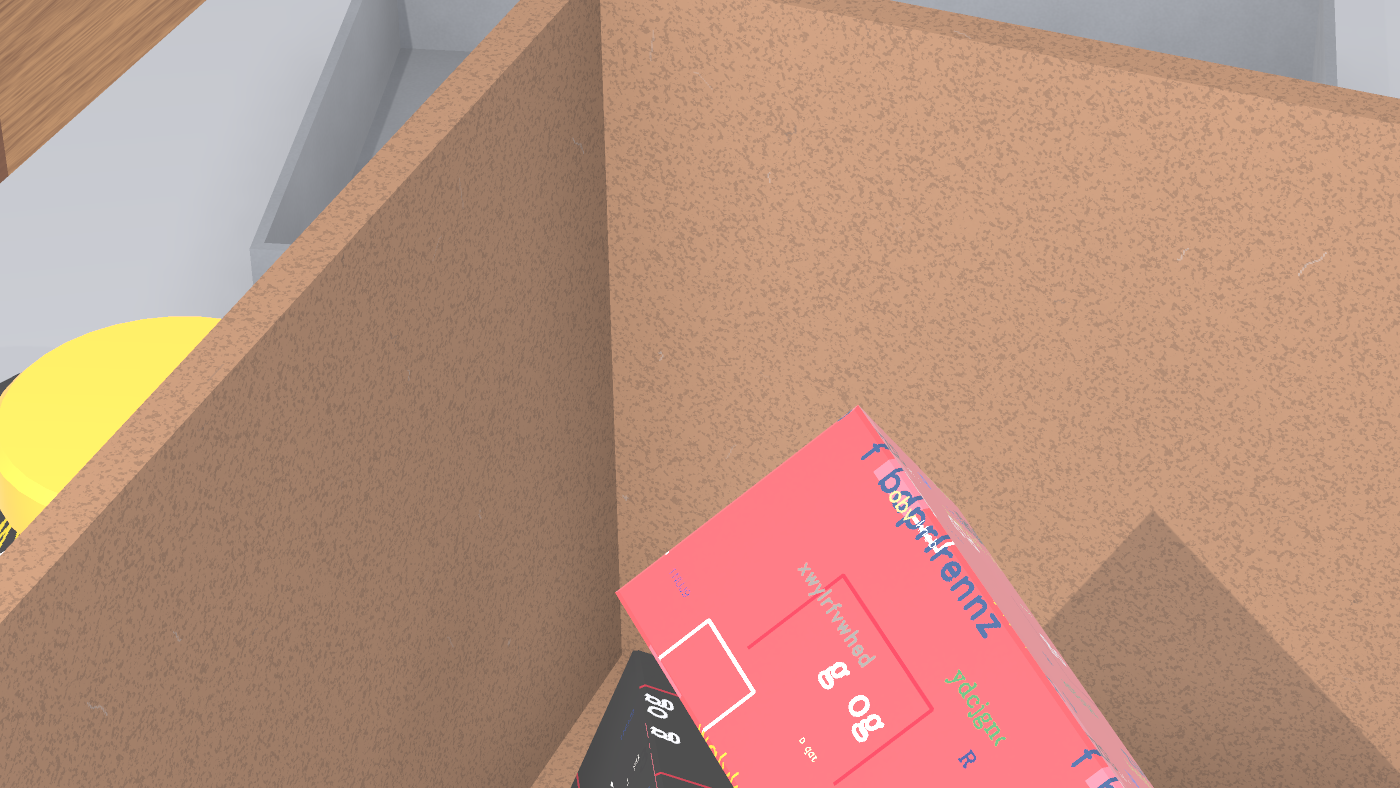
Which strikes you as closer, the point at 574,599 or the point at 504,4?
the point at 574,599

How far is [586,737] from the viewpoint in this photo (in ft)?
2.495

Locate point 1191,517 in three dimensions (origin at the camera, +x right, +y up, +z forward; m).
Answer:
(0.094, -0.024, 0.701)

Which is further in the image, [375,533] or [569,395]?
[569,395]

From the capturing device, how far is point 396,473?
64.9cm

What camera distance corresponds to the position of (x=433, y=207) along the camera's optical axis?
0.639 meters

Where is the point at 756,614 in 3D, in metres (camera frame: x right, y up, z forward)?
(0.008, -0.032, 0.532)

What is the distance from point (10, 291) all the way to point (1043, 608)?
30.6 centimetres

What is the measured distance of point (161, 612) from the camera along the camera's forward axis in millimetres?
575

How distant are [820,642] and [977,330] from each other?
0.597 ft

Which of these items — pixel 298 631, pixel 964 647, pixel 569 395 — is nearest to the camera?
pixel 964 647

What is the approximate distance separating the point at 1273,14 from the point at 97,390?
1.330 ft

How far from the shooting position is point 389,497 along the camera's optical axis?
0.648 metres

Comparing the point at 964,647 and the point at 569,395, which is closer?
the point at 964,647

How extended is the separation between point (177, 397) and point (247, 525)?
0.033 meters

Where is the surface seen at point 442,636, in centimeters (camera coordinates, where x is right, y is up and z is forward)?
(-4.8, -4.6, 68.6)

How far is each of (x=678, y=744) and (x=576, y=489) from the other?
0.315ft

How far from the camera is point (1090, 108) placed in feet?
2.162

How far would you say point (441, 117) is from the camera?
0.642 metres

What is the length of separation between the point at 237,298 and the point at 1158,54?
317 millimetres

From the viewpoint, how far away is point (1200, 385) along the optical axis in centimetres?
68.3

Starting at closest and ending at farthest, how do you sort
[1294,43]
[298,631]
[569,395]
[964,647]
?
[964,647] < [298,631] < [569,395] < [1294,43]

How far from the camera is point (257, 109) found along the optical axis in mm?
975
